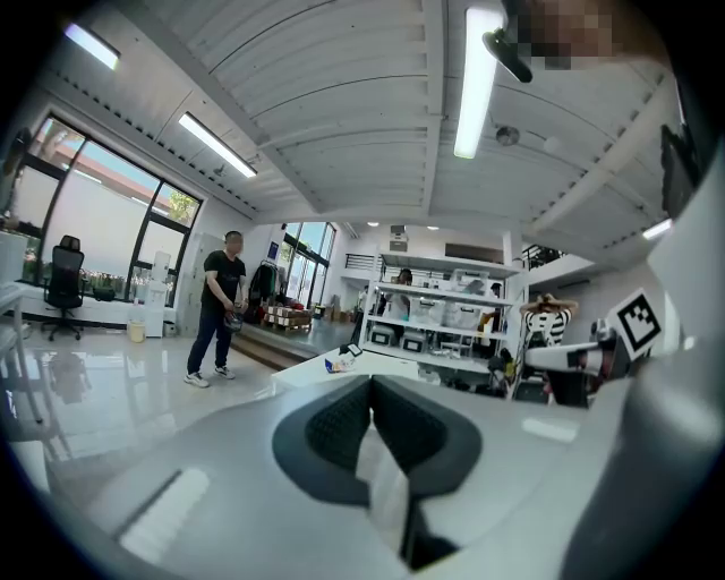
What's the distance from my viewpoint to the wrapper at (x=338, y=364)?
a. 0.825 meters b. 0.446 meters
a. 0.825 meters
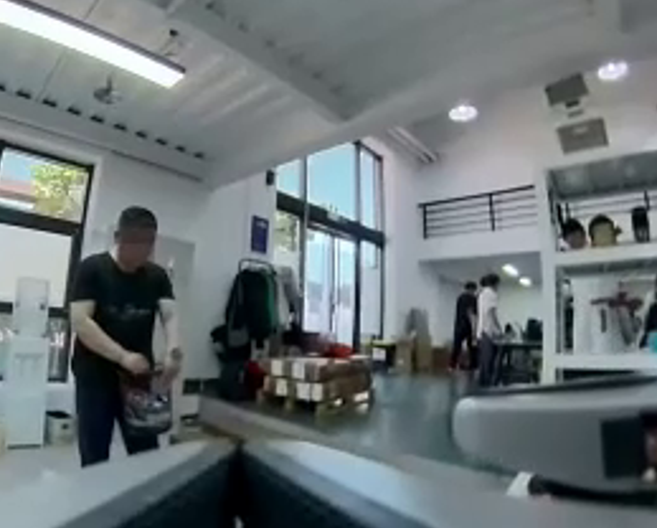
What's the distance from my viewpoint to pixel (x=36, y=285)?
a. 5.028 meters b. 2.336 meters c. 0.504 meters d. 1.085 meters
b. 2.336 meters
